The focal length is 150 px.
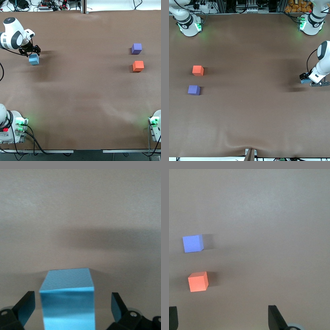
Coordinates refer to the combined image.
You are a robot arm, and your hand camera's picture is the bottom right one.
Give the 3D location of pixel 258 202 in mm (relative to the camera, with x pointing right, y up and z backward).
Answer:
(34, 180, -604)

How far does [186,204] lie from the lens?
0.580m

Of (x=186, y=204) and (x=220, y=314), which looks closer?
(x=186, y=204)

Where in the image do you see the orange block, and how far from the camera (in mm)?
(198,281), 577 mm

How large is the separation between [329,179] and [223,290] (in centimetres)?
60.6

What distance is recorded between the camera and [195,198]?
1.901 ft

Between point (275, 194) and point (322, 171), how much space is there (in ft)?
0.624

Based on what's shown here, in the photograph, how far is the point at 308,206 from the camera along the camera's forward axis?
623 mm

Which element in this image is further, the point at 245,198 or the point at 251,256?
the point at 251,256

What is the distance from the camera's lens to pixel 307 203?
62.1 centimetres

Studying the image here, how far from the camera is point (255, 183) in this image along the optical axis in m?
0.590

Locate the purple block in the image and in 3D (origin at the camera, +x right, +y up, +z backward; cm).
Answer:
(193,243), at (-20.7, 2.2, -54.6)

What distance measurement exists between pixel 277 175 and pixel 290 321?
623 millimetres

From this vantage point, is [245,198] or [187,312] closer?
[245,198]

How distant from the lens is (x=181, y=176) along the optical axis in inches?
22.06

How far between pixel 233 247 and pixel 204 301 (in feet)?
0.896

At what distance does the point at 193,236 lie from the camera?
1.779 ft

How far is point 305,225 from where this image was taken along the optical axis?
63.6 cm

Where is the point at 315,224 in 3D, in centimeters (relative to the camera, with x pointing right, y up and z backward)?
(25.7, 9.9, -63.9)
